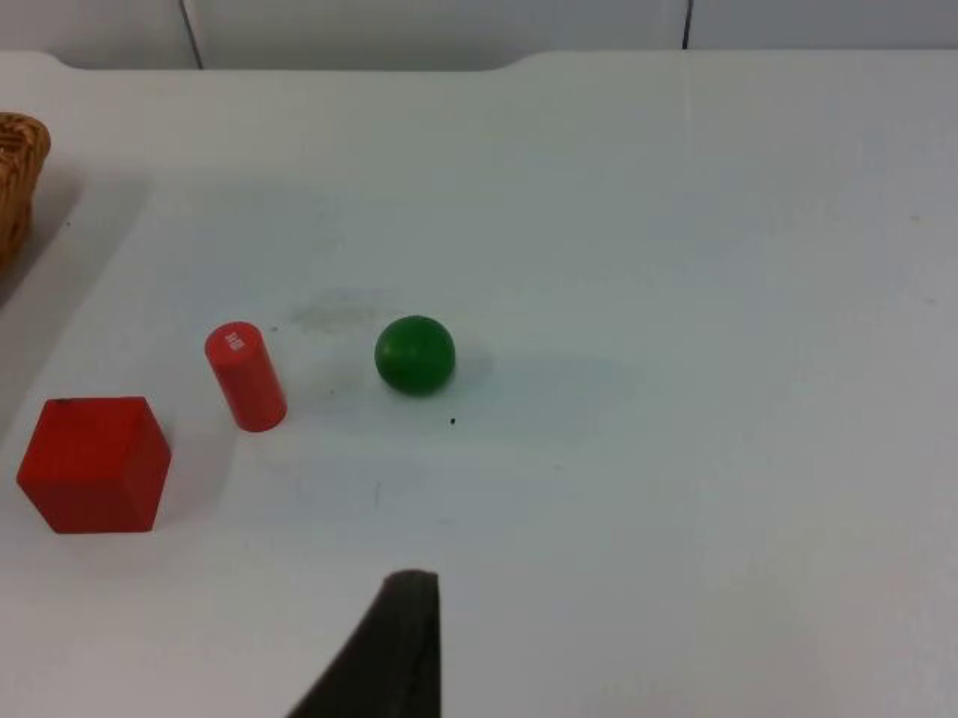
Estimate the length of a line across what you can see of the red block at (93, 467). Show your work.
Actual span ~ 6.6 cm
Edge pixels: (93, 398), (93, 531)
Span in pixels = 531 - 398 = 133 px
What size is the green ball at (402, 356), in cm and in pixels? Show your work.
Actual span ~ 4.3 cm
Edge pixels: (374, 356), (454, 356)
Span in pixels = 454 - 374 = 80 px
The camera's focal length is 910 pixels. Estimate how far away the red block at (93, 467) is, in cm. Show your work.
Depth = focal length * actual span / span in pixels = 910 * 6.6 / 133 = 45.2 cm
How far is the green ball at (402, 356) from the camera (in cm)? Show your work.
Depth = focal length * actual span / span in pixels = 910 * 4.3 / 80 = 48.9 cm
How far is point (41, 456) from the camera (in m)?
0.428
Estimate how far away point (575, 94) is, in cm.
70.0
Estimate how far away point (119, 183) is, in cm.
64.8
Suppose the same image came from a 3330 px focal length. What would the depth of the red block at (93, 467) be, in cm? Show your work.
Depth = focal length * actual span / span in pixels = 3330 * 6.6 / 133 = 165.2 cm
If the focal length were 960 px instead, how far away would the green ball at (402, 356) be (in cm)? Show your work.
Depth = focal length * actual span / span in pixels = 960 * 4.3 / 80 = 51.6 cm
